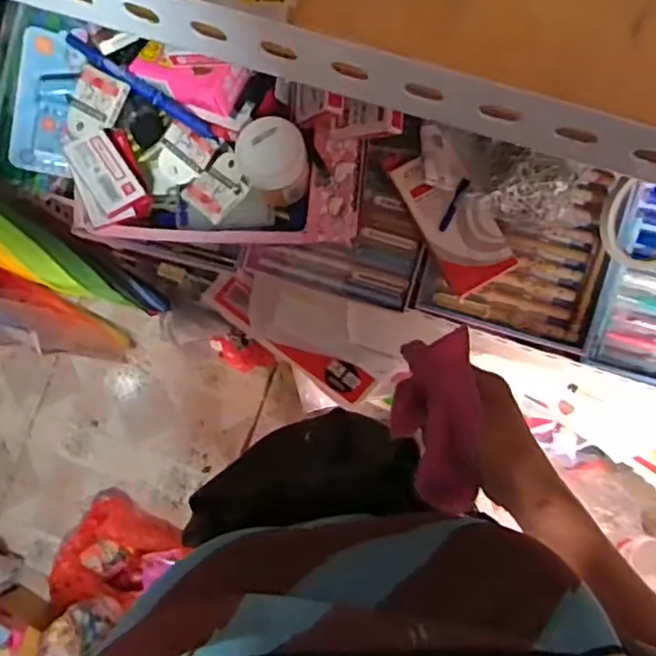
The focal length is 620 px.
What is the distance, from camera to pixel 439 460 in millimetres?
451

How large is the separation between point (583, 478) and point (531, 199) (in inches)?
39.16

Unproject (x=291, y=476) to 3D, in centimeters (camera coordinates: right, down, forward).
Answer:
(-3.3, 13.3, 55.8)

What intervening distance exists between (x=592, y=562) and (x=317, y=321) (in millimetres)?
459

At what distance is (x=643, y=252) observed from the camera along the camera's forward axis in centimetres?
59.0

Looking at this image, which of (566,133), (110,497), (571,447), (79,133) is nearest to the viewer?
(566,133)

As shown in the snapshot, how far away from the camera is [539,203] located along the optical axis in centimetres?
54.6

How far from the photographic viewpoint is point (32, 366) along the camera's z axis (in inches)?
58.37

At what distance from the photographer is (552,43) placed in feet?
0.705

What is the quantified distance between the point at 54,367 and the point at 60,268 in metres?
0.928

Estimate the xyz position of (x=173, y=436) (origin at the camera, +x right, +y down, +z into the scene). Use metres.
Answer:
(-0.364, 0.256, 1.467)

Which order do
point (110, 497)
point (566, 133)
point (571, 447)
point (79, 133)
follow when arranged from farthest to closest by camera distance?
point (110, 497) > point (571, 447) > point (79, 133) > point (566, 133)

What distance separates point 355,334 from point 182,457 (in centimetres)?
82.9

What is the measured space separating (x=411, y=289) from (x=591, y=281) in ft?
0.549

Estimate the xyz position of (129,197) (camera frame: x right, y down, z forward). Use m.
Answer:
(-0.170, -0.112, 0.534)

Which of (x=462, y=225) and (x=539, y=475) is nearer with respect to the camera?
(x=539, y=475)

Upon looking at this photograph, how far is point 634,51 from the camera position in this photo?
0.214 m

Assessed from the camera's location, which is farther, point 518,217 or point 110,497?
point 110,497

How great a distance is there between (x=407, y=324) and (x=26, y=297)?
0.435 m

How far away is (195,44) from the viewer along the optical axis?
0.215m

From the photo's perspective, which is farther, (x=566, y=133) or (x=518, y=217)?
(x=518, y=217)

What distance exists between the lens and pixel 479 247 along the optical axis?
22.30 inches

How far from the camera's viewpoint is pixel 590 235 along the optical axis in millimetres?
584
